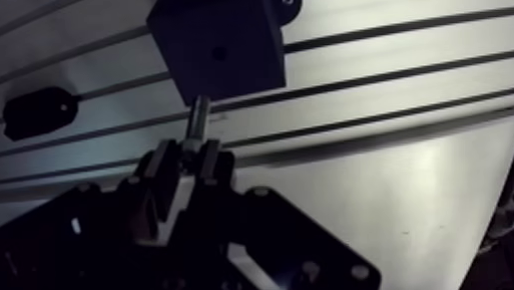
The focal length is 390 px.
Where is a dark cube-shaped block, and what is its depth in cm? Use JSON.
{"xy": [210, 20], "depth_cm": 23.1}
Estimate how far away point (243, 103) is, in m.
0.369
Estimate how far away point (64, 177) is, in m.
0.449
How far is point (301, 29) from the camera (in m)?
0.312
